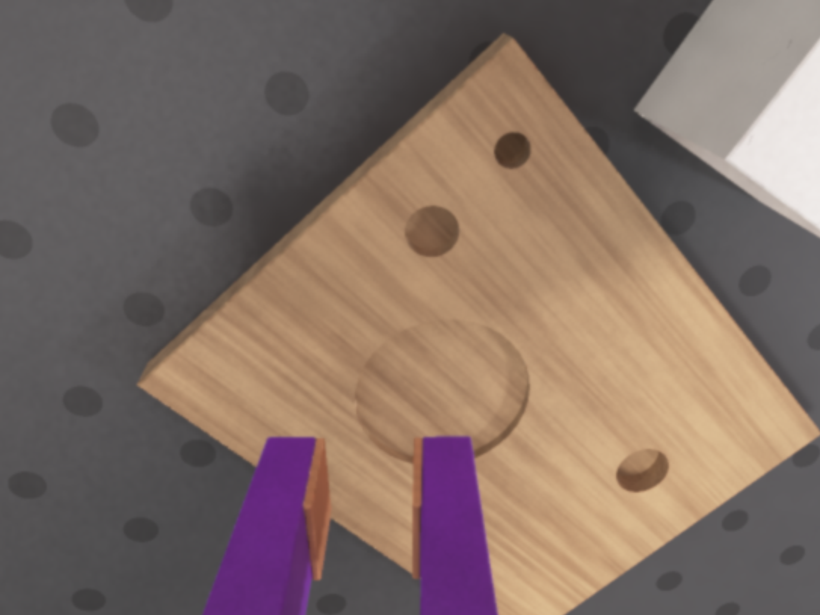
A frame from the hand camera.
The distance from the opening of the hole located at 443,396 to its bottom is 3 mm.
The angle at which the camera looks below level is 62°.
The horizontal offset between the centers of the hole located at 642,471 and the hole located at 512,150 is 110 mm.
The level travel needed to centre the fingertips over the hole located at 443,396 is 28 mm.
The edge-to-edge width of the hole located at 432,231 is 13 mm.
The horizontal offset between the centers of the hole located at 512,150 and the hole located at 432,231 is 27 mm.
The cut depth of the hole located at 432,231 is 5 mm.
